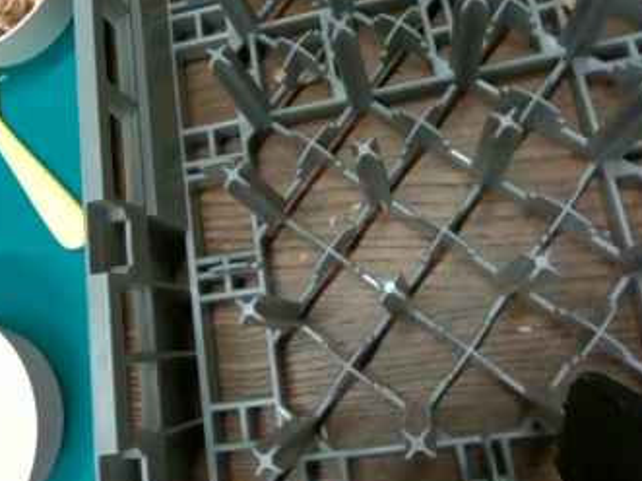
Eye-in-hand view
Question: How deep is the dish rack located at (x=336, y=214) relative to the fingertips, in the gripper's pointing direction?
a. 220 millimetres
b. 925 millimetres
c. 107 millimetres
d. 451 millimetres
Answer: a.

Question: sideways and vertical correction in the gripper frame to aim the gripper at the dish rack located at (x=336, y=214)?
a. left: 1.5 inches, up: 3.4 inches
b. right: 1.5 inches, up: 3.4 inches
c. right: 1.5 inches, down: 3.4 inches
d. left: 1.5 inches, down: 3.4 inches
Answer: c.

